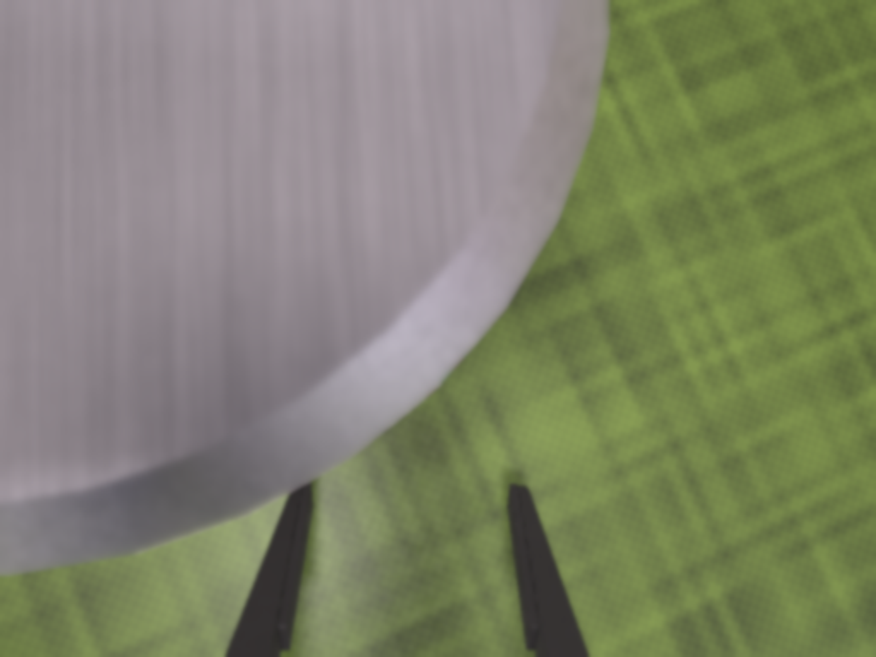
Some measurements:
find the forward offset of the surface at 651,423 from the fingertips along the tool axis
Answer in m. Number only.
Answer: 0.018
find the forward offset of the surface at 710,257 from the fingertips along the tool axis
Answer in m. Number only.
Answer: 0.042
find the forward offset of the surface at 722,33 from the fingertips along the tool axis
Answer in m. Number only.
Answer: 0.076
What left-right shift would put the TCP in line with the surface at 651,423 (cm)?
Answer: 5.0 right
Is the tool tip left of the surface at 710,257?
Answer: Yes.
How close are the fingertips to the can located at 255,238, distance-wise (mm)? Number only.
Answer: 105
